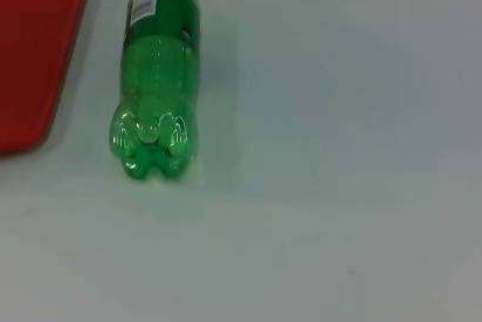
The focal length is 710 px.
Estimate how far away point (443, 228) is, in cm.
46.9
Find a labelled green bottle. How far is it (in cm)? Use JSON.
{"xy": [152, 131], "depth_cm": 47.9}
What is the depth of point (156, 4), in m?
0.543
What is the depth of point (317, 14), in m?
0.623
